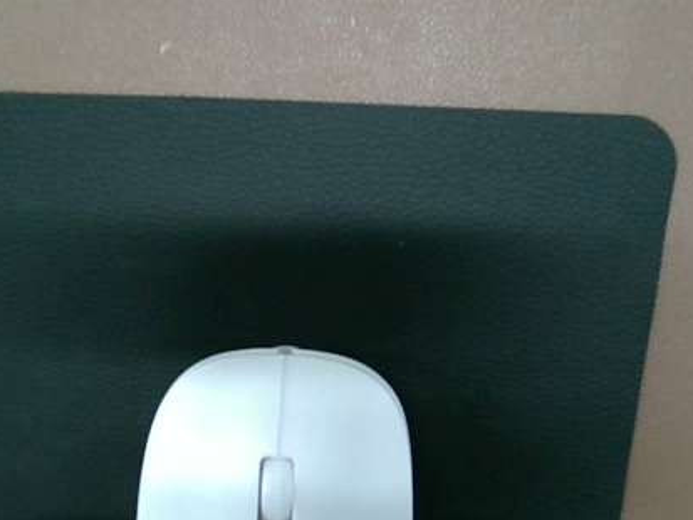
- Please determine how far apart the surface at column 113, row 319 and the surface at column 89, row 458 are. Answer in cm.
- About 3.6 cm, straight-line.
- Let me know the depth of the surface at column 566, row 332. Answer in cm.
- About 14.8 cm.
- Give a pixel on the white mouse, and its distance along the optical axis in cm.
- column 276, row 494, 12.5 cm
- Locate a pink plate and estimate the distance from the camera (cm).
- I don't see a pink plate.
